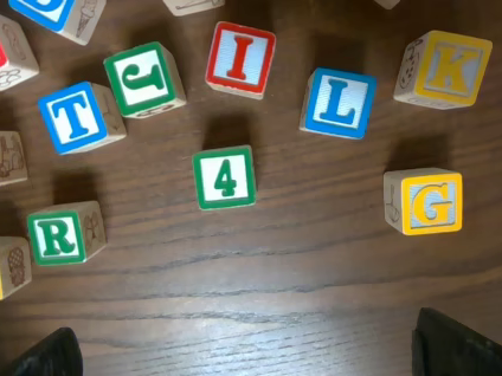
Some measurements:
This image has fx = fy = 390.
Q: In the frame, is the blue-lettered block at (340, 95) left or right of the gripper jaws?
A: Right
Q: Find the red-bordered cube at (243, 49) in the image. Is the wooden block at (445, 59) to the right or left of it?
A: Right
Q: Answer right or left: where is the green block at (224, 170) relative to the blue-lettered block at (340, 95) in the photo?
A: Left
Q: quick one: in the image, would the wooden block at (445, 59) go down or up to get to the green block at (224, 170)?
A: Down
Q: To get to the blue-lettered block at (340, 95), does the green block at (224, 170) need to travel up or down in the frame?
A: Up
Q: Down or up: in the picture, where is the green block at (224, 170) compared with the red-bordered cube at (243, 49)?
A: Down
